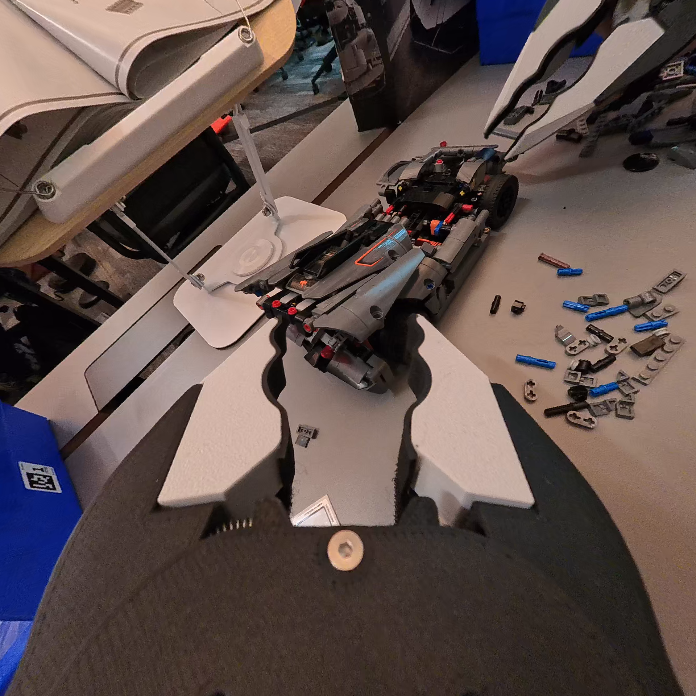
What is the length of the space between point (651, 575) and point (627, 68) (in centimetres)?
30.7

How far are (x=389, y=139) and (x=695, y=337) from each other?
0.41 meters

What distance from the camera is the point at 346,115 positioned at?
50.8 cm

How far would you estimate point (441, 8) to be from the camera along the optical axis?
1.255 ft

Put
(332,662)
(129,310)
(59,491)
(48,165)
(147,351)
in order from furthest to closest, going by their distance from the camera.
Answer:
(129,310), (147,351), (59,491), (48,165), (332,662)

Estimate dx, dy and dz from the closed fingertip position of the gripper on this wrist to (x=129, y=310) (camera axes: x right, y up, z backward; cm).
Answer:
(-32.5, 4.1, -28.2)

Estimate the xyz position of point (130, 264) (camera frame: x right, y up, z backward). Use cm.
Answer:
(-160.8, 61.6, -216.0)

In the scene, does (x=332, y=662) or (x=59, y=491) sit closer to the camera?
(x=332, y=662)

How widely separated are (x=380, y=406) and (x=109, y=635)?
201mm

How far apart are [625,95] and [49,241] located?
46.5 cm

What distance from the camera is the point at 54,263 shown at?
1.41 meters

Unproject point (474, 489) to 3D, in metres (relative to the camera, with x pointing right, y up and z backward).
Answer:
(0.027, -0.030, -0.062)

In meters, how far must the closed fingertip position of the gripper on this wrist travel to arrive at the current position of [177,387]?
0.26

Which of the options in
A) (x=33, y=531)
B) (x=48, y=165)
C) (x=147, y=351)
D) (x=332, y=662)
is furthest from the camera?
(x=147, y=351)

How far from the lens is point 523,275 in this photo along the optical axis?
0.25 m

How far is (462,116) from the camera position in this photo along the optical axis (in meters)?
0.39

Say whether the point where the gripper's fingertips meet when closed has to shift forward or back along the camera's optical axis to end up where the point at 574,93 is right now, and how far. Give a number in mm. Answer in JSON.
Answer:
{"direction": "forward", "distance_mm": 65}

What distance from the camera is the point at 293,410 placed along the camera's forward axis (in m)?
0.26

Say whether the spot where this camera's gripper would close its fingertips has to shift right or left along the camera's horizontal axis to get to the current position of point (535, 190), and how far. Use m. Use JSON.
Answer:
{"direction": "right", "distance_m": 0.184}

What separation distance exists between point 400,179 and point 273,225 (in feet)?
0.63

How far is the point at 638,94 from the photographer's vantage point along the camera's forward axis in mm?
239

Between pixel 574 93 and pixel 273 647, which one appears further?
pixel 574 93

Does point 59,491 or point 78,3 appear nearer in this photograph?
point 78,3

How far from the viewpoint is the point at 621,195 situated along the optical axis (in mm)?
252

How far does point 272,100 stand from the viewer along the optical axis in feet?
9.47

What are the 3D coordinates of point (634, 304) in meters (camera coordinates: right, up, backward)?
(0.198, 0.030, -0.201)

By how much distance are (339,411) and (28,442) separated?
0.34m
